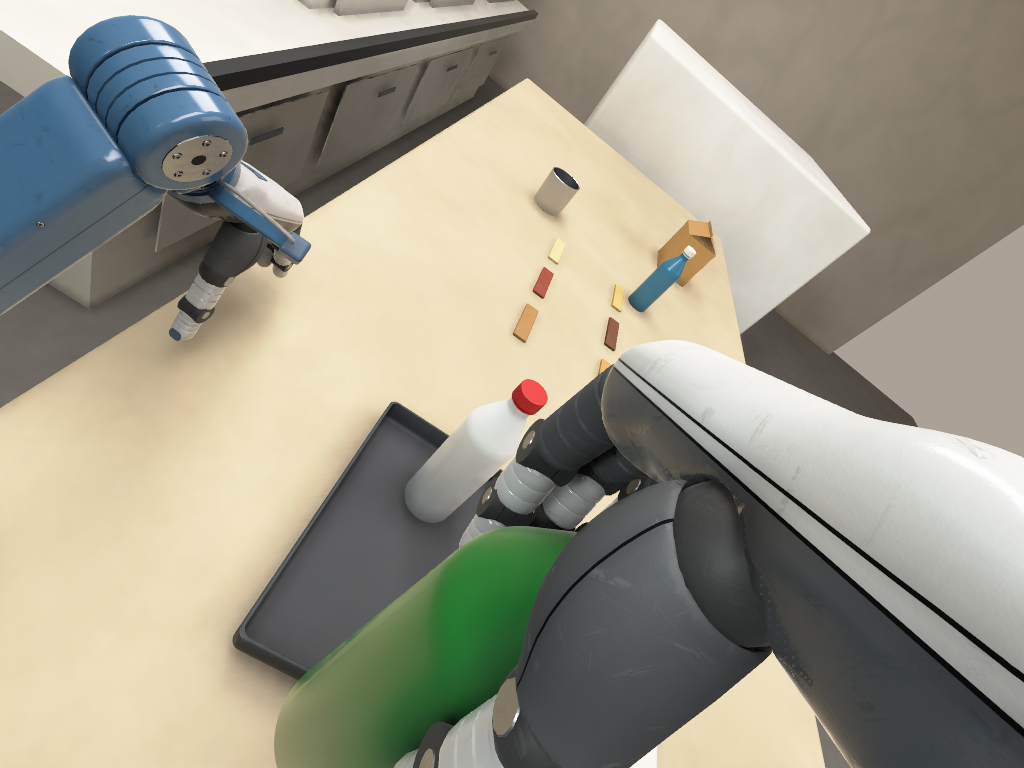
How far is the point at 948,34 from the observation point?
3866 millimetres

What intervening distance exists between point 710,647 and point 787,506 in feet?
0.10

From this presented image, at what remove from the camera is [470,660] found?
0.16m

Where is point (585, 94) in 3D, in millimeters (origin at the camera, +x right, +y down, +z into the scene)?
(671, -2641, 4677)

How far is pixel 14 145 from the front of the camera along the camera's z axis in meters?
0.33

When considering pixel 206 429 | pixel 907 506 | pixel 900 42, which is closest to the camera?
pixel 907 506

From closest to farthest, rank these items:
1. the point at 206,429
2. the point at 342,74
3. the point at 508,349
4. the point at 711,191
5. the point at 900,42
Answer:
the point at 206,429
the point at 508,349
the point at 342,74
the point at 711,191
the point at 900,42

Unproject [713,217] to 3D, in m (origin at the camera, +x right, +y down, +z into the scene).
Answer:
(0.947, -0.782, 2.409)

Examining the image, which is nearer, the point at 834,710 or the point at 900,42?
the point at 834,710

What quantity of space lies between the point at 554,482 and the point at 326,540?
412mm

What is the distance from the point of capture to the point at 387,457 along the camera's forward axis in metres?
0.65

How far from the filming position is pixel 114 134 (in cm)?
33.1

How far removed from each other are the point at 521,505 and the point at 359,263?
72.3 centimetres

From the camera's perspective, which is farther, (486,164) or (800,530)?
(486,164)

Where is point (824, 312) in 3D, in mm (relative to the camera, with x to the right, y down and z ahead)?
(3255, -745, 5340)

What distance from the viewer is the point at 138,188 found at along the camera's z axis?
14.07 inches

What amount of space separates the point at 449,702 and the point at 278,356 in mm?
584

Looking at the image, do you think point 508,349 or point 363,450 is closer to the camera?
point 363,450

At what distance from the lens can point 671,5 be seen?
415.4 cm

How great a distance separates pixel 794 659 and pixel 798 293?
6.05 m

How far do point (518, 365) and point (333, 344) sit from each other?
336 millimetres

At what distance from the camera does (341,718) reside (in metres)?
0.22

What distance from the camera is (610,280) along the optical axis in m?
1.38
